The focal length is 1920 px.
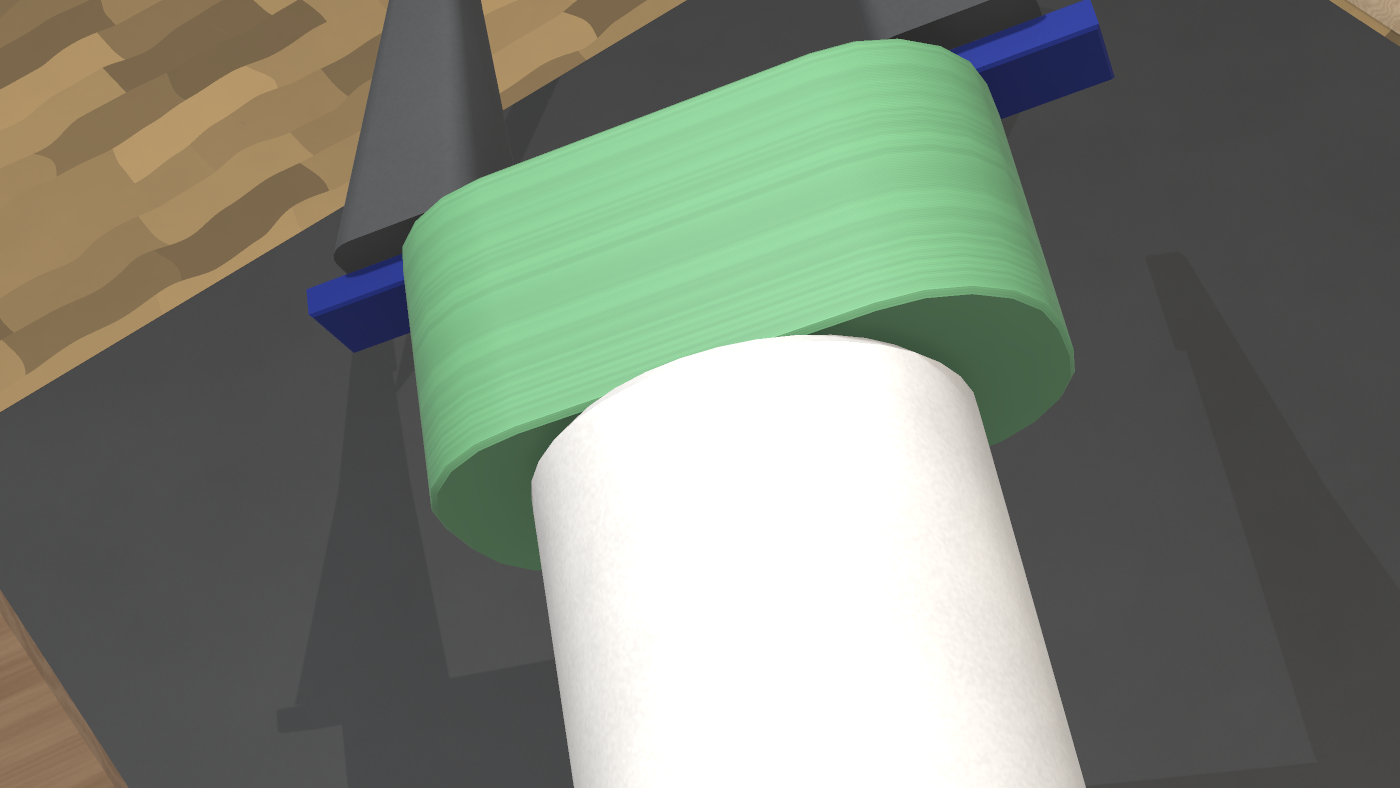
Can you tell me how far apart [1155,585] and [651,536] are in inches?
11.54

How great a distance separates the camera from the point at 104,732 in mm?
493

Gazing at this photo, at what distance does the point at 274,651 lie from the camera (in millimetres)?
506

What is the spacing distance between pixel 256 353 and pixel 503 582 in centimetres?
11.0

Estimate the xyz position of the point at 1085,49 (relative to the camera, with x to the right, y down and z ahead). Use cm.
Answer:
(5.8, -5.2, 29.1)

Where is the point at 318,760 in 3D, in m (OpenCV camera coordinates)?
(-0.097, 0.093, 0.487)

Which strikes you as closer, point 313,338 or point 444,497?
point 444,497

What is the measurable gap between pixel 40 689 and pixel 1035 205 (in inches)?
13.12

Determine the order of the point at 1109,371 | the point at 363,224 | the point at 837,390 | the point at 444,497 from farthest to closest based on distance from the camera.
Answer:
the point at 1109,371 → the point at 363,224 → the point at 444,497 → the point at 837,390

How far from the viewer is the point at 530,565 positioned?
1.011 ft

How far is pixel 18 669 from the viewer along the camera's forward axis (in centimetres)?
37.2

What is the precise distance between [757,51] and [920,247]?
0.38 m

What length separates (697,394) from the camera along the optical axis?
25.3 centimetres

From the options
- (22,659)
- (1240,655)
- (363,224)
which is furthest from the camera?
(1240,655)

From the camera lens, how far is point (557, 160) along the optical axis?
28.7 centimetres

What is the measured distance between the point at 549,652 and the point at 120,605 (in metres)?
0.12

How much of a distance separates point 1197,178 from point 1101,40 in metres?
0.32

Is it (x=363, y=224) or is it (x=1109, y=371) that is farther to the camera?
(x=1109, y=371)

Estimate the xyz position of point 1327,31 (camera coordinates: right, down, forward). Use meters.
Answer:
(0.205, -0.119, 0.628)

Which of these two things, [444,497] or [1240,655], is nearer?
[444,497]

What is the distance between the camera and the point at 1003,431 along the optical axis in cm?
29.6

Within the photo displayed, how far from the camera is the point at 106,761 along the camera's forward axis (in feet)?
1.40

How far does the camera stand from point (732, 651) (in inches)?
9.29
